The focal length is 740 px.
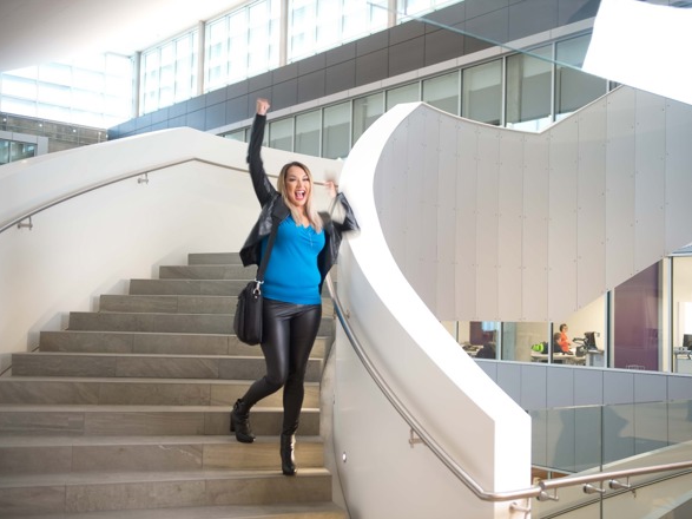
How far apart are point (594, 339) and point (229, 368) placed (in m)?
10.2

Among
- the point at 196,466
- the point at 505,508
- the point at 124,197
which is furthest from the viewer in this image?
the point at 124,197

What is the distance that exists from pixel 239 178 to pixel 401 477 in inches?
231

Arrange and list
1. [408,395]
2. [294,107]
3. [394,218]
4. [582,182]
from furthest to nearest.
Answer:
[294,107] → [582,182] → [394,218] → [408,395]

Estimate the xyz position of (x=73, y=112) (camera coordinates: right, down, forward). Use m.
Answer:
(-10.90, -5.87, 29.72)

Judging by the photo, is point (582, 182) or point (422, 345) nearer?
point (422, 345)

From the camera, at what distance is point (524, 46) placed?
366cm

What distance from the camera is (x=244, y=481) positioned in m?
3.85

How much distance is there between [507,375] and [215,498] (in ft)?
36.6

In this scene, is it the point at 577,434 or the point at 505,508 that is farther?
the point at 577,434

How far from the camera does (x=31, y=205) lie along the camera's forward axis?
5.22 m

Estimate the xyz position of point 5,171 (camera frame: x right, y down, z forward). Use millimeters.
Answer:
(-2476, -638, 5401)

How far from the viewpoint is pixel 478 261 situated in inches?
365

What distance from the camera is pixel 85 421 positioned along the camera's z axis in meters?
4.19

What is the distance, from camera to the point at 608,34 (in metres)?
3.55

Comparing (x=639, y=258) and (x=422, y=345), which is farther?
(x=639, y=258)

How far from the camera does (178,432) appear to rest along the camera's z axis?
168 inches

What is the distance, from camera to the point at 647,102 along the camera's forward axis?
938 centimetres

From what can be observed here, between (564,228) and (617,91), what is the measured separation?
1.89 meters

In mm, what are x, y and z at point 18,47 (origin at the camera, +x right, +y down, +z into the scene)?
(-4591, -2964, 10409)

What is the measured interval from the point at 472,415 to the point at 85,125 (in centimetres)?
2962

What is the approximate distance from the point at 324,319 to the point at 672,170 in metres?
5.76

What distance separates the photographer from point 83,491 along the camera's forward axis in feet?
11.8
